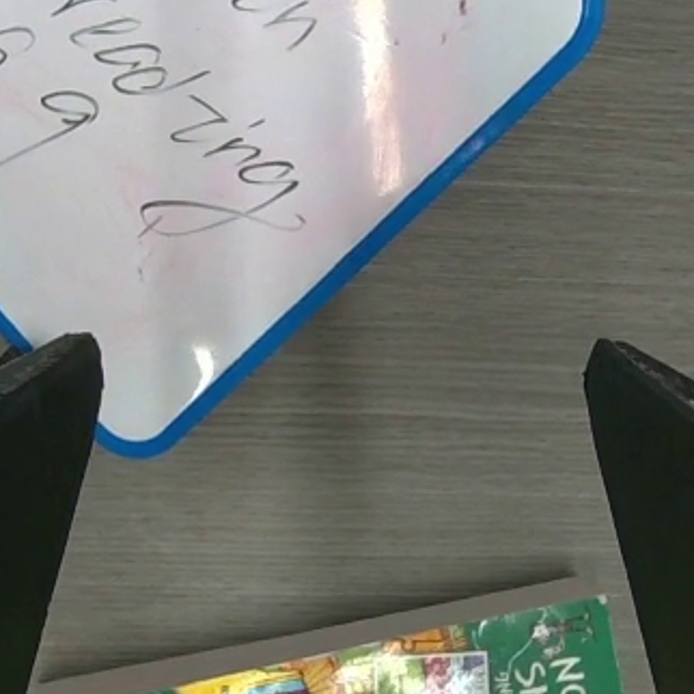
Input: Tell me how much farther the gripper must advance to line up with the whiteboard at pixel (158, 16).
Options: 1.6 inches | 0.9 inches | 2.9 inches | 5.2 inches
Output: 5.2 inches
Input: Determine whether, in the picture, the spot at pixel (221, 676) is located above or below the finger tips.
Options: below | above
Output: below
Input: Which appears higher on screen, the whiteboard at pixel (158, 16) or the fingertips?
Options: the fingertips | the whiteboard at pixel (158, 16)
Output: the whiteboard at pixel (158, 16)
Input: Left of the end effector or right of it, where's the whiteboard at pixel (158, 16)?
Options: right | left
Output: left
